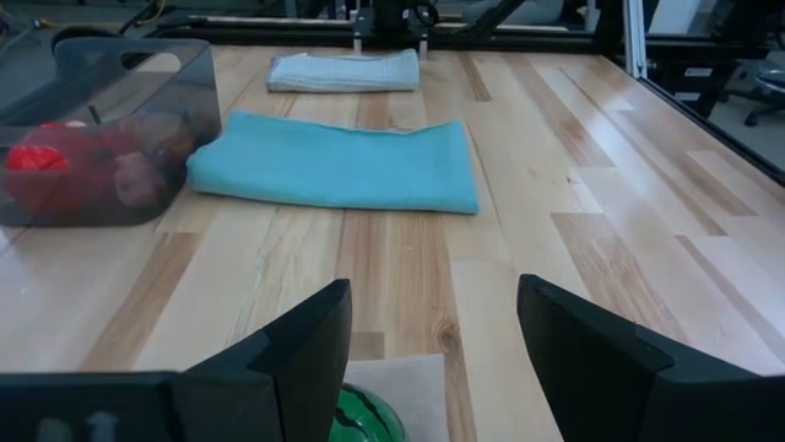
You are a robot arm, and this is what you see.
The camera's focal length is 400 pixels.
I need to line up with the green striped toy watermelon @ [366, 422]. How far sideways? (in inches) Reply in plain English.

The left/right gap between the gripper fingers and the green striped toy watermelon @ [366, 422] measures 0.8 inches to the left.

